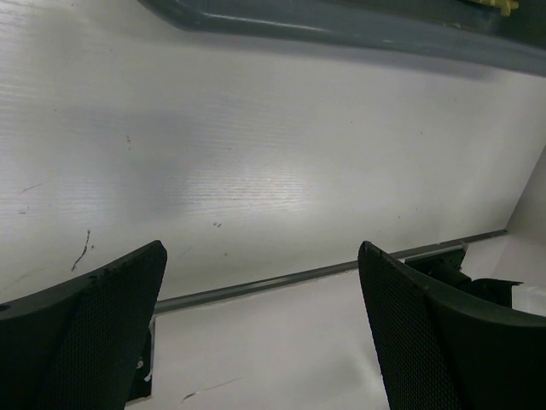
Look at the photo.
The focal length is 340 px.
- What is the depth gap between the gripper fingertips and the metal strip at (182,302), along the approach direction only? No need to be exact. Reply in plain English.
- 7 cm forward.
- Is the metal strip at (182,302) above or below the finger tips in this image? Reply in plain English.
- The metal strip at (182,302) appears below the finger tips in the image.
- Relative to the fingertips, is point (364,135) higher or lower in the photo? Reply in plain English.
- In the photo, point (364,135) appears higher than the fingertips.
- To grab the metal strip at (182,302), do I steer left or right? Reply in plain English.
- Left, as far as I can tell.
